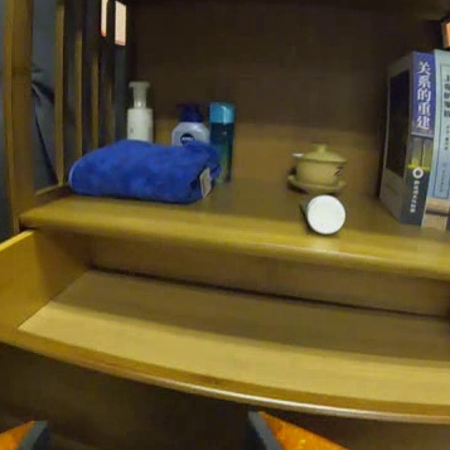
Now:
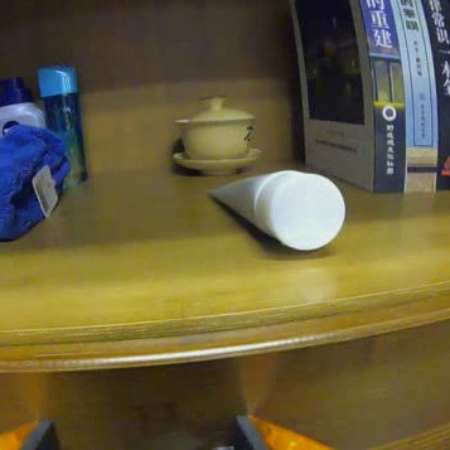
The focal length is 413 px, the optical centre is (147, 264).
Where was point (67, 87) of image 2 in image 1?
[227, 118]
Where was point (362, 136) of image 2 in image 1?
[401, 185]
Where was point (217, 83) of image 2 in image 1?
[330, 131]
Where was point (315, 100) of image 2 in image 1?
[390, 155]
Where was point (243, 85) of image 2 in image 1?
[349, 135]
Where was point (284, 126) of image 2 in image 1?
[372, 170]
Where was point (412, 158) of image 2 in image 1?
[430, 204]
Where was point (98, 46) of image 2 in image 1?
[252, 89]
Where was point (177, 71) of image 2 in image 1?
[303, 117]
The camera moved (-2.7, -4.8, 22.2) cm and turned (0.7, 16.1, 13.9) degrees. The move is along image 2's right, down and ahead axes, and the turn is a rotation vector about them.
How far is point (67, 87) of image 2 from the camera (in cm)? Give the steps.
In image 1: (227, 118)
Lens distortion: too large to triangulate
Estimated depth ≈ 38.2 cm
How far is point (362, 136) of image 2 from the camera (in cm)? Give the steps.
In image 1: (401, 185)
Lens distortion: too large to triangulate
Estimated depth ≈ 29.0 cm
